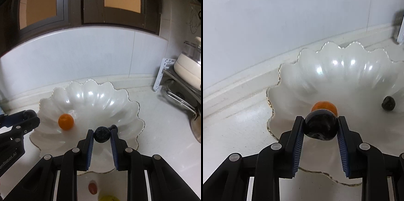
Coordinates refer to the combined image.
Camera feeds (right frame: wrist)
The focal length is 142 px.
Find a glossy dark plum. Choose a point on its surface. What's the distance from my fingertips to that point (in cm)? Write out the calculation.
Where the fingertips would meet: at (319, 120), depth ≈ 13.1 cm
Glossy dark plum: at (321, 127), depth ≈ 10.7 cm
Forward = object depth - fingertip depth = 10.7 - 13.1 = -2.4 cm
Right of the fingertips ≈ 0.1 cm
Down from the fingertips ≈ -0.1 cm
Distance = √(forward² + right² + down²) = √((-2.4)² + 0.1² + (-0.1)²) = 2.4 cm
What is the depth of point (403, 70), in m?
0.262
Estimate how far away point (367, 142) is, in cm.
21.8
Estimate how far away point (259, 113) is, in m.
0.271
